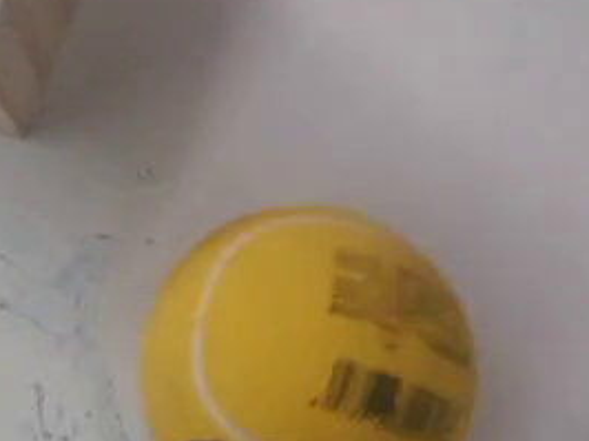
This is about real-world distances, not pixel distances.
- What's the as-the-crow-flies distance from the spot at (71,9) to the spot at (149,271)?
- Around 5.7 cm.
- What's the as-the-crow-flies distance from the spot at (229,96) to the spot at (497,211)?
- Around 6.3 cm.
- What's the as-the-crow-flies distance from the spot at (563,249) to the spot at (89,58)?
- Around 11.0 cm.
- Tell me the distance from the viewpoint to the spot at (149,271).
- Depth: 22.6 cm.
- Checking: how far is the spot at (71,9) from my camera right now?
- Around 23.2 cm.
